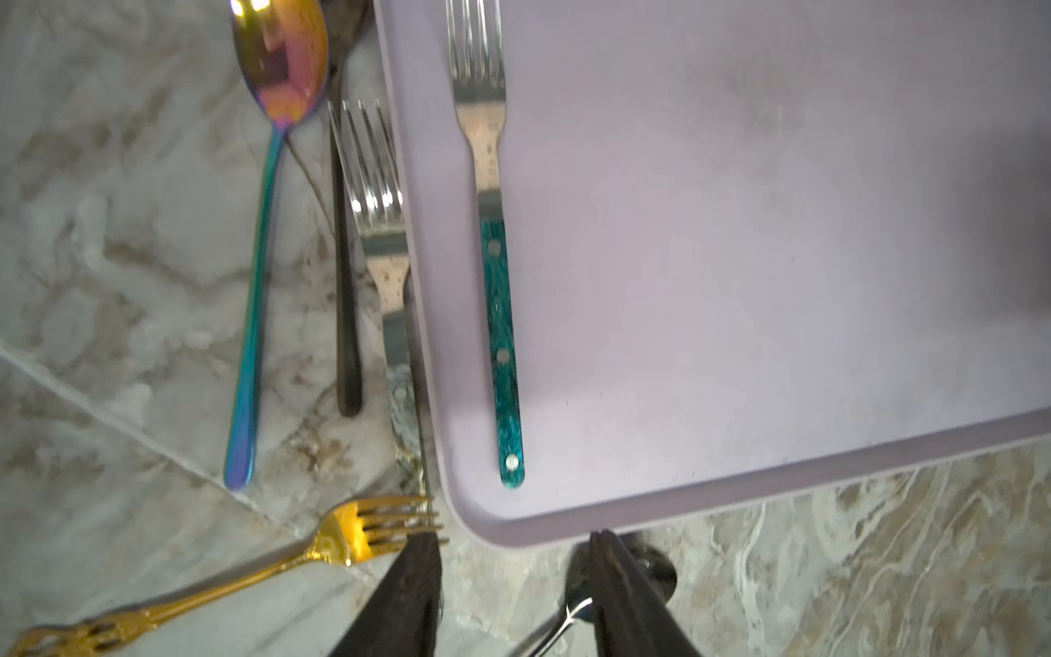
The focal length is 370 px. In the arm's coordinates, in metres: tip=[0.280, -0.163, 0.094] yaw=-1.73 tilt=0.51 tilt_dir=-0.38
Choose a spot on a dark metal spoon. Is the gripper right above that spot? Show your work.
Dark metal spoon: pixel (654, 564)
Where the gripper would land: (499, 461)
Offset right in the image ≈ 0.078 m
Offset up in the image ≈ -0.052 m
Image right, in the arm's axes = (cos(yaw), sin(yaw)) = (cos(-1.73), sin(-1.73)) = (-0.159, -0.987)
Image up, in the arm's axes = (-sin(yaw), cos(yaw)) = (0.987, -0.159)
Move = offset right × image right + offset up × image up = 0.078 × (-0.159, -0.987) + (-0.052) × (0.987, -0.159) = (-0.064, -0.069) m
Target = tip + move = (0.280, -0.163) + (-0.064, -0.069) = (0.216, -0.232) m
Length of the move = √((-0.064)² + (-0.069)²) = 0.094 m
Lined up (within 0.02 m)? 0.094 ≥ 0.02, so no
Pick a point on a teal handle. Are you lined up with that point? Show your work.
Teal handle: pixel (490, 203)
Where the gripper would land: (499, 461)
Offset right in the image ≈ -0.005 m
Offset up in the image ≈ 0.112 m
Image right, in the arm's axes = (cos(yaw), sin(yaw)) = (cos(-1.73), sin(-1.73)) = (-0.159, -0.987)
Image up, in the arm's axes = (-sin(yaw), cos(yaw)) = (0.987, -0.159)
Move = offset right × image right + offset up × image up = -0.005 × (-0.159, -0.987) + 0.112 × (0.987, -0.159) = (0.111, -0.013) m
Target = tip + move = (0.280, -0.163) + (0.111, -0.013) = (0.391, -0.176) m
Length of the move = √(0.111² + (-0.013)²) = 0.112 m
Lined up (within 0.02 m)? 0.112 ≥ 0.02, so no
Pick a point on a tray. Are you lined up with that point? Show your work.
Tray: pixel (775, 172)
Where the gripper would land: (499, 461)
Offset right in the image ≈ 0.143 m
Offset up in the image ≈ 0.134 m
Image right, in the arm's axes = (cos(yaw), sin(yaw)) = (cos(-1.73), sin(-1.73)) = (-0.159, -0.987)
Image up, in the arm's axes = (-sin(yaw), cos(yaw)) = (0.987, -0.159)
Move = offset right × image right + offset up × image up = 0.143 × (-0.159, -0.987) + 0.134 × (0.987, -0.159) = (0.110, -0.162) m
Target = tip + move = (0.280, -0.163) + (0.110, -0.162) = (0.390, -0.325) m
Length of the move = √(0.110² + (-0.162)²) = 0.196 m
Lined up (within 0.02 m)? 0.196 ≥ 0.02, so no
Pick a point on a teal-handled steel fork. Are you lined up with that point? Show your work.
Teal-handled steel fork: pixel (476, 62)
Where the gripper would land: (499, 461)
Offset right in the image ≈ -0.011 m
Offset up in the image ≈ 0.174 m
Image right, in the arm's axes = (cos(yaw), sin(yaw)) = (cos(-1.73), sin(-1.73)) = (-0.159, -0.987)
Image up, in the arm's axes = (-sin(yaw), cos(yaw)) = (0.987, -0.159)
Move = offset right × image right + offset up × image up = -0.011 × (-0.159, -0.987) + 0.174 × (0.987, -0.159) = (0.173, -0.017) m
Target = tip + move = (0.280, -0.163) + (0.173, -0.017) = (0.453, -0.180) m
Length of the move = √(0.173² + (-0.017)²) = 0.174 m
Lined up (within 0.02 m)? 0.174 ≥ 0.02, so no
